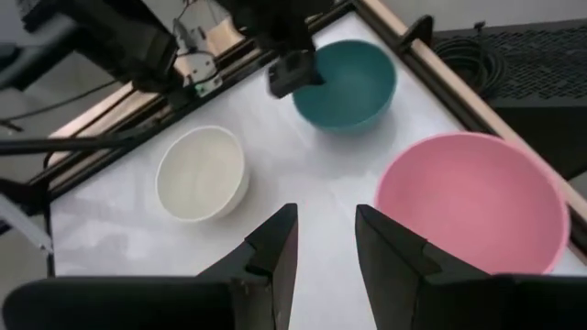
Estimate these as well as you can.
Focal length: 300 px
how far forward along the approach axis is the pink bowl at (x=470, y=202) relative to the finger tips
Close to 0.183 meters.
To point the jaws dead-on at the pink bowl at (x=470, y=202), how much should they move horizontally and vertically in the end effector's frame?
It's 0.171 meters right and 0.088 meters down in the gripper's frame.
